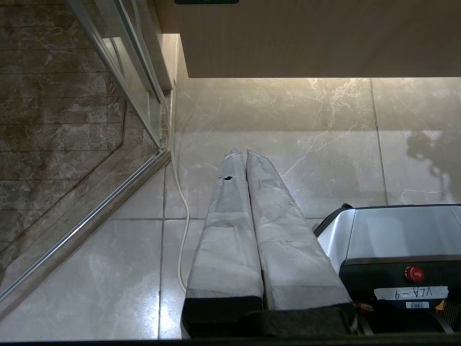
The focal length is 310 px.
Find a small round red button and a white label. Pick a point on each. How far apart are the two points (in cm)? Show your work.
Small round red button: at (414, 272), depth ≈ 53.6 cm
White label: at (430, 292), depth ≈ 53.8 cm
Gap in the image plane ≈ 4.7 cm
Depth gap = 53.8 − 53.6 = 0.2 cm
Total distance = √(gap in the image plane² + depth gap²) = √(4.7² + 0.2²) = 4.7 cm
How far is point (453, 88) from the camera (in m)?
0.889
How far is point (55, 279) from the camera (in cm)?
77.4
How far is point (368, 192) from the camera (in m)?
0.820
